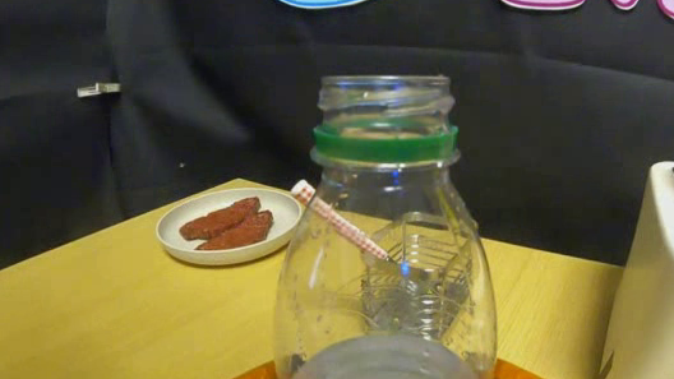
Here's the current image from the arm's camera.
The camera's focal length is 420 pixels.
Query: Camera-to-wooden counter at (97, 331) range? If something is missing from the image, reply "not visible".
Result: 350 mm
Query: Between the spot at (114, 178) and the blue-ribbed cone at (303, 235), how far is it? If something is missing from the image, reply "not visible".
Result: not visible
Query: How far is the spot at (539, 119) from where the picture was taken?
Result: 471 mm
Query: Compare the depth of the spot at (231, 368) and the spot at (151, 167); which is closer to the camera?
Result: the spot at (231, 368)
